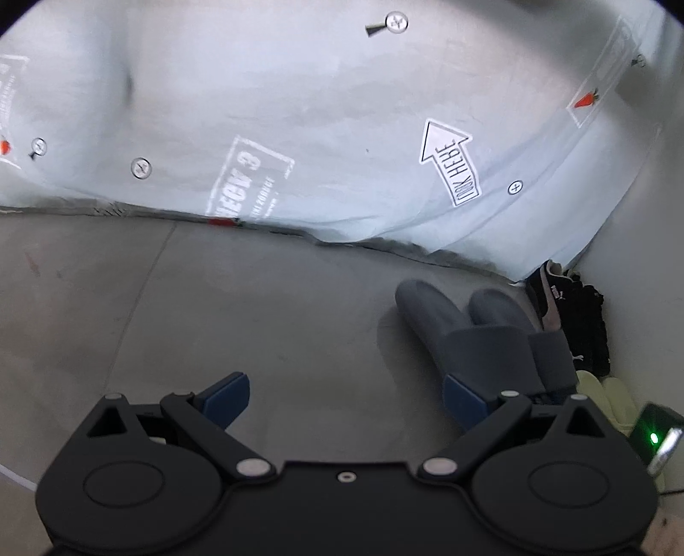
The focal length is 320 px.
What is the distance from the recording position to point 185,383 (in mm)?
259

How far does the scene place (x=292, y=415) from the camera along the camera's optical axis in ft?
0.891

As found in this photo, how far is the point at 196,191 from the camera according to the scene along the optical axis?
366 millimetres

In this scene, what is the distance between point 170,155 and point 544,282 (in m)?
0.645

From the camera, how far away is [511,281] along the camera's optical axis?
580 millimetres

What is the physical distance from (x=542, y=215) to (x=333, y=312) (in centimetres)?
40.7

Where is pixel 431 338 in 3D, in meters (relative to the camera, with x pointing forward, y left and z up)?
(0.316, -0.085, -0.044)

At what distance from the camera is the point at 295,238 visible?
46.6 cm

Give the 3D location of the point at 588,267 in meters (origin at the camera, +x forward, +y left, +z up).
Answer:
(0.562, -0.535, 0.062)

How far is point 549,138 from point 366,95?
0.274 metres

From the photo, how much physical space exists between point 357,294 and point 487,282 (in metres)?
0.279

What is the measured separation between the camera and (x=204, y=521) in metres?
0.041

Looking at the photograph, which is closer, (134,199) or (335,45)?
(335,45)

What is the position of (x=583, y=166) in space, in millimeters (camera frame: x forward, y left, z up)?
(410, -409, 223)

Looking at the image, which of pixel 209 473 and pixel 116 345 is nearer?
pixel 209 473

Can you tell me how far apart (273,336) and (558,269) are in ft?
1.820

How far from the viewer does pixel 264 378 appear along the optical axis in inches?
11.45

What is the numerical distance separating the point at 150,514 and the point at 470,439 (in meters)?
0.073

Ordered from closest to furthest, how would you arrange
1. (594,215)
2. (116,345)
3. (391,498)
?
(391,498) < (116,345) < (594,215)

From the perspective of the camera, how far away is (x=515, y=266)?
0.557 metres

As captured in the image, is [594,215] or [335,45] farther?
[594,215]

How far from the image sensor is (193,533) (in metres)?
0.038

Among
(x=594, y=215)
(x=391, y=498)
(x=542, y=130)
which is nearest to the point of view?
(x=391, y=498)
